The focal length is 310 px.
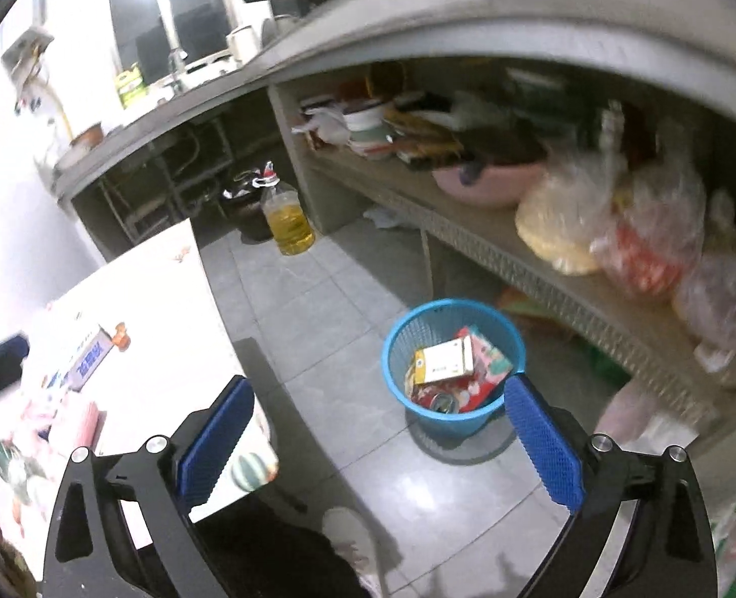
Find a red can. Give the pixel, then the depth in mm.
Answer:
(443, 403), 524 mm

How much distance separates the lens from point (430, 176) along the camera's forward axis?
0.666 metres

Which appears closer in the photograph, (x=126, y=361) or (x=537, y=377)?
(x=126, y=361)

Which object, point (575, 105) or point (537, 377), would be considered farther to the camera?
point (537, 377)

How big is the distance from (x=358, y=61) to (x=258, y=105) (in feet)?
3.749

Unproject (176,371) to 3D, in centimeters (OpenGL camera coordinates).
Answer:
(-18.4, -7.0, -25.3)

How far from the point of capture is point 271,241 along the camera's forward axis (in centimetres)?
136.9

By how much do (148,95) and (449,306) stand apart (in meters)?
1.804

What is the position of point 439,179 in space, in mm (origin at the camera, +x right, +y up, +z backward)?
(134, 225, -548)

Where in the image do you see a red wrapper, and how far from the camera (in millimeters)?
(488, 365), 520 millimeters

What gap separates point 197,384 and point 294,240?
1027mm

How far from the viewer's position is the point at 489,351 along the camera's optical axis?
52.9 centimetres

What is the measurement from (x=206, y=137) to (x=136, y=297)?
47.42 inches

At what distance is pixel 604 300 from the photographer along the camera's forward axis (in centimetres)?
32.7

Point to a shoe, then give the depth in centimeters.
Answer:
(357, 542), 45.2 centimeters

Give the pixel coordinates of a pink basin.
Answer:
[483,183]

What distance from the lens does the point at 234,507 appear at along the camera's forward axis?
0.169 metres

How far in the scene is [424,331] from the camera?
24.42 inches

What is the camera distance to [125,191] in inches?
48.24

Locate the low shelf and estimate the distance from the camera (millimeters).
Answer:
(473, 233), 490 millimeters

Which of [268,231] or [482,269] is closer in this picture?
[482,269]

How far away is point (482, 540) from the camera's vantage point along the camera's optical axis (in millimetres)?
430
